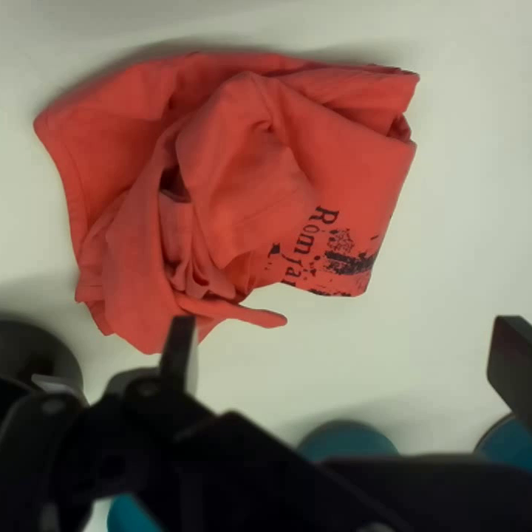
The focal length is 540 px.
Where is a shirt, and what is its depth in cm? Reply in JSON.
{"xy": [239, 170], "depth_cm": 32.3}
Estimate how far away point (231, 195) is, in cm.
32.4
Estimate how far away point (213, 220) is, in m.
0.326
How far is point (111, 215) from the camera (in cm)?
37.3
